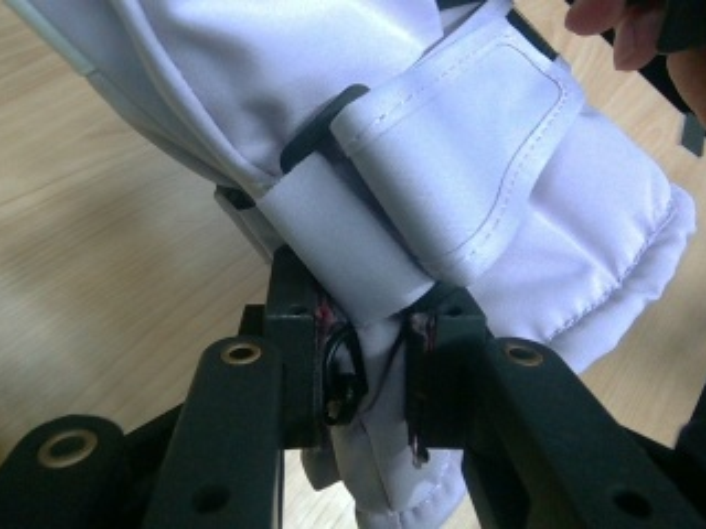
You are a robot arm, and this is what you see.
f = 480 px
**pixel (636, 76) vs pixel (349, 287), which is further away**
pixel (636, 76)

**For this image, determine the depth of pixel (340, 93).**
roughly 87 millimeters

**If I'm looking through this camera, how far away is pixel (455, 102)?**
roughly 87 millimeters

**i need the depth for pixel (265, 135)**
roughly 88 millimeters

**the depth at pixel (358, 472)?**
roughly 97 millimeters

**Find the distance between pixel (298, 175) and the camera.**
roughly 83 millimeters

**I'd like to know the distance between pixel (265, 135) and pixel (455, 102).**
roughly 35 millimeters

